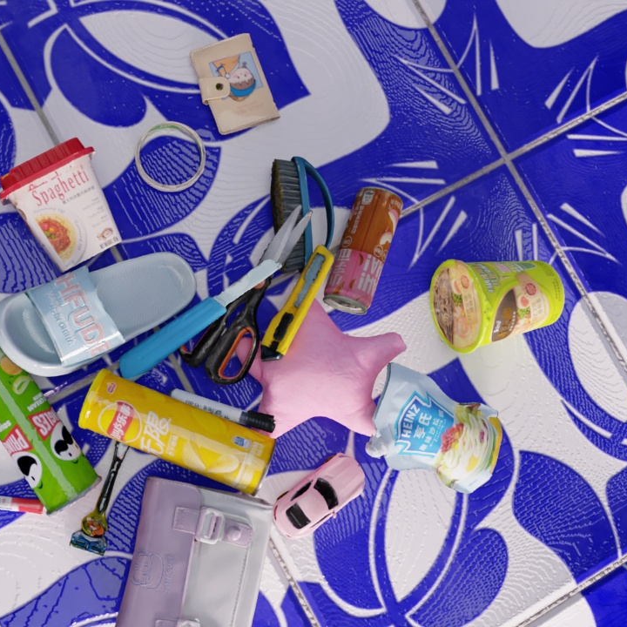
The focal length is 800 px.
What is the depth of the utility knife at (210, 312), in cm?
91.7
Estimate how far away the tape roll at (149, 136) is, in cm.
97.1
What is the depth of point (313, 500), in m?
0.910
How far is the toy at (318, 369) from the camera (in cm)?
91.7
